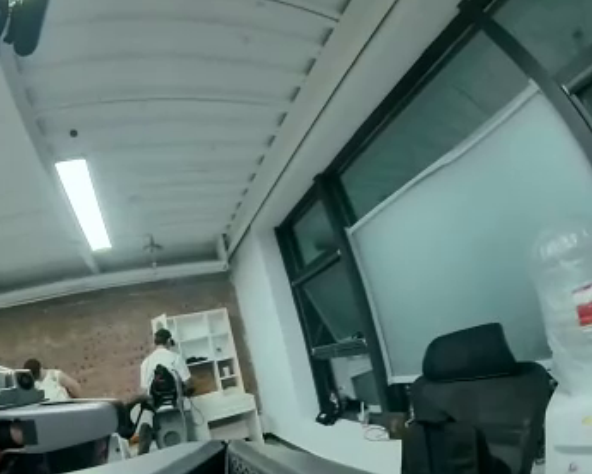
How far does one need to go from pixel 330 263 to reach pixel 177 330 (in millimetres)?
2051

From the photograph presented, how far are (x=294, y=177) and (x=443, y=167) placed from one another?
4.069 feet

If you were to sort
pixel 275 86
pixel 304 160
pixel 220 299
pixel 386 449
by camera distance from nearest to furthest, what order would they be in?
pixel 386 449
pixel 275 86
pixel 304 160
pixel 220 299

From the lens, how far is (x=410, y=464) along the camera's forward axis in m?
0.578

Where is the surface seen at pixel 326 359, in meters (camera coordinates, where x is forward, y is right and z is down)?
(2.645, 0.381, 1.285)

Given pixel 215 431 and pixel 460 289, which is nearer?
pixel 460 289

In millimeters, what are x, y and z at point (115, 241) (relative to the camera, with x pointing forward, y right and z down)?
(2716, -2141, -58)

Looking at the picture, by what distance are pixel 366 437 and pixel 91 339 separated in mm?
3309

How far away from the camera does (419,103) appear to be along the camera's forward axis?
1.806m

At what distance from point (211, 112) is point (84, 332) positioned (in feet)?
9.749

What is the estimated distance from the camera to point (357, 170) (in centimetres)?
232.7

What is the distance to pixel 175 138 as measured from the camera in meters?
1.930

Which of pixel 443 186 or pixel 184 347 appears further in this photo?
pixel 184 347

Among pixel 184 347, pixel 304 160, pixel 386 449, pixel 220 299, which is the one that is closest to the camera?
pixel 386 449

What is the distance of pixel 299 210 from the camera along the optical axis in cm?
294.4

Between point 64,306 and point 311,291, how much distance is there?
318.9 cm

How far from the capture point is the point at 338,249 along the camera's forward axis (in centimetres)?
227.6

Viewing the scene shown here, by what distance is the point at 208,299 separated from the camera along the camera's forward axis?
11.339 ft

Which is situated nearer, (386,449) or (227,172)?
(386,449)

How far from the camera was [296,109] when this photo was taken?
6.805 feet

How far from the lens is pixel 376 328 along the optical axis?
1.977 meters

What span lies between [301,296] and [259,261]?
61.5cm

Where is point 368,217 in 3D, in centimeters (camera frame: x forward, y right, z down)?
(213.7, 55.9, -16.1)
